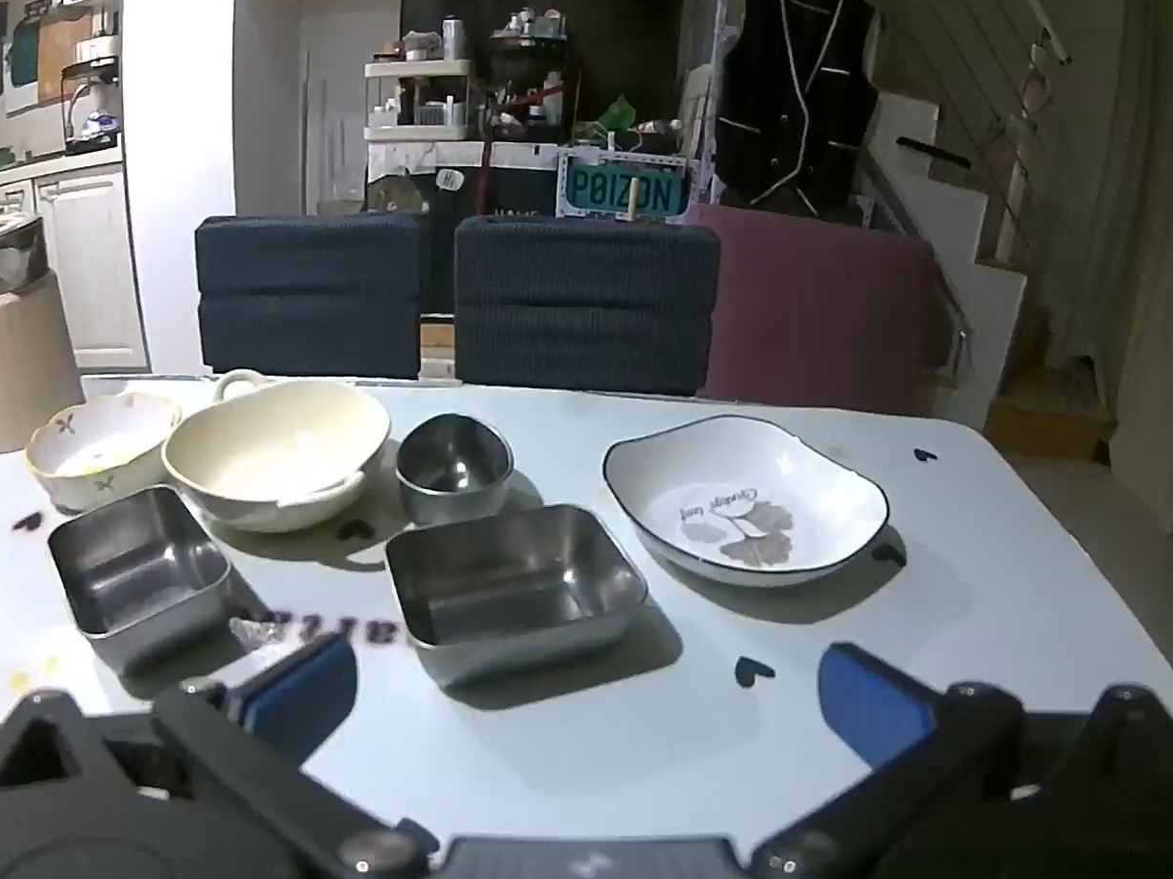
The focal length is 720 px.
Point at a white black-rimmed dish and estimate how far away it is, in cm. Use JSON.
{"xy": [731, 498], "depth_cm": 52.6}
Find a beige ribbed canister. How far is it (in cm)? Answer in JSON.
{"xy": [11, 346], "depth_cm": 50.3}
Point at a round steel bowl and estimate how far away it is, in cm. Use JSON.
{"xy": [453, 463], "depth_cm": 49.5}
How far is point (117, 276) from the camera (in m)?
2.098
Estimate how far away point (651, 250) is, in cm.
99.2
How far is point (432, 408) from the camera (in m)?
0.619
